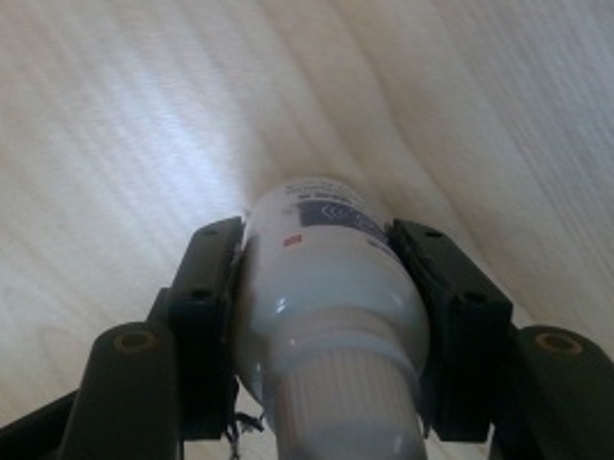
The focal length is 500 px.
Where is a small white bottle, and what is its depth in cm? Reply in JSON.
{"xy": [329, 325], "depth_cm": 6.9}
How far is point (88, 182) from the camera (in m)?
0.127
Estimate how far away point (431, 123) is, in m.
0.113
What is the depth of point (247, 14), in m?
0.109
